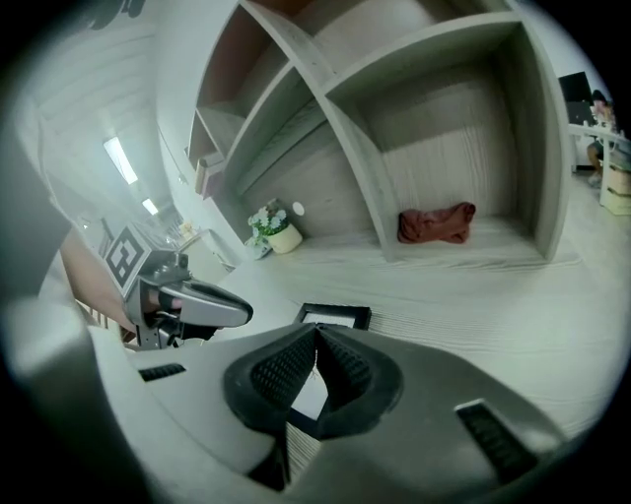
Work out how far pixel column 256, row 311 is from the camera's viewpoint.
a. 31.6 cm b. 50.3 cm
a
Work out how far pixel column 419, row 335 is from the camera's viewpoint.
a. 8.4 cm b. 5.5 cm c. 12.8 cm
c
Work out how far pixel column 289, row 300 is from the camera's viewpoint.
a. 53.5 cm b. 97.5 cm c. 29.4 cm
c
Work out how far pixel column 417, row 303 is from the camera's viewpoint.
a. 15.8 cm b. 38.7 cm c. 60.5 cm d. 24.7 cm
a
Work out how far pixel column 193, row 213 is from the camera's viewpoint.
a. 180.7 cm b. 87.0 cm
a
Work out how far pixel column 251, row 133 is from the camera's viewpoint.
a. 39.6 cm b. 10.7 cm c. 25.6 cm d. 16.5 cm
c
